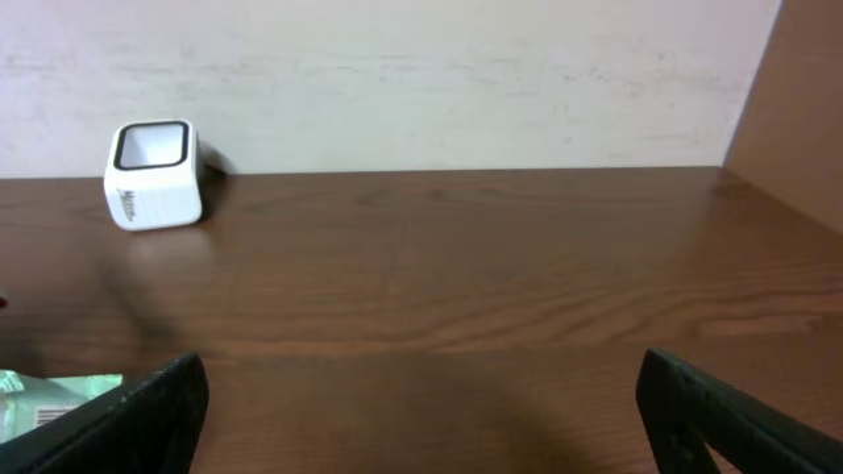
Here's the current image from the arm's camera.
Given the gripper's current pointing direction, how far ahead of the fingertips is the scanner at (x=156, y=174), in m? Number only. 0.347
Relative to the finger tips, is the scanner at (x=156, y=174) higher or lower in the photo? higher
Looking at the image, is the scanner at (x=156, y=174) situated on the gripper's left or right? left
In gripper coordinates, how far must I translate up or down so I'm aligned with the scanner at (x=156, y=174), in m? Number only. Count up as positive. -0.053
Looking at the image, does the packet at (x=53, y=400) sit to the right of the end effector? no
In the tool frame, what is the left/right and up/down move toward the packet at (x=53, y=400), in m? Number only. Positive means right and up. [-0.217, -0.123]
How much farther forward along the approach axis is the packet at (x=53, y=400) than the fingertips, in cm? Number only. 11.4
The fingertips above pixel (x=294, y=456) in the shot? yes
